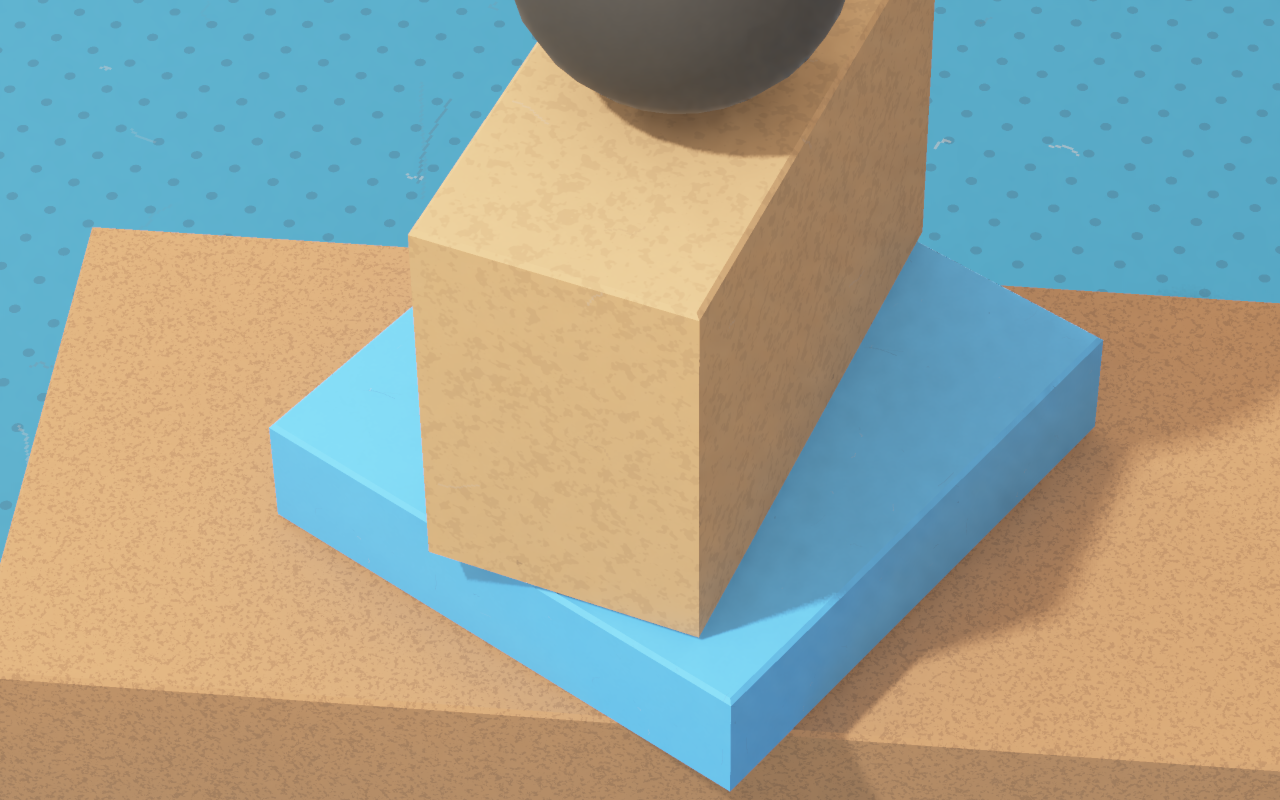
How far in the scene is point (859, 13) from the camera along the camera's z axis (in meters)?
0.71

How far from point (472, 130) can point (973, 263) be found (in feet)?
0.38

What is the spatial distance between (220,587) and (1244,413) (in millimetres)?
189

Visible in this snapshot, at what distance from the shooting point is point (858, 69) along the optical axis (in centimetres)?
70.7

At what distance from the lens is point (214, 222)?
919mm

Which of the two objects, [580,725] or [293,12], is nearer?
[580,725]

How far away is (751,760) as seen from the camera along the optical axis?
0.72 m

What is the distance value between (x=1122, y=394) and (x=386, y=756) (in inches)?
5.98

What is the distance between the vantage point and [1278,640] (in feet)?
2.44

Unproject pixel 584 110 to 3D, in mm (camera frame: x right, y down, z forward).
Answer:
(-9, -47, 693)

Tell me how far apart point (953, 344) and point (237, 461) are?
0.13 meters

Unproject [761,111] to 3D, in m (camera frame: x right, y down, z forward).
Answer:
(0.020, -0.047, 0.693)

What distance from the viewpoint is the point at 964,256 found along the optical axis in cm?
91.0

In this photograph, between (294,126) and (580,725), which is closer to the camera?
(580,725)

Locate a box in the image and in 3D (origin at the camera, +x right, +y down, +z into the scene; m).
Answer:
(657,312), at (0.003, -0.014, 0.663)

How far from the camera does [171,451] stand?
0.78 metres

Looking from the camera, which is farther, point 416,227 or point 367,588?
point 367,588

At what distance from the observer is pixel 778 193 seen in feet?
2.24
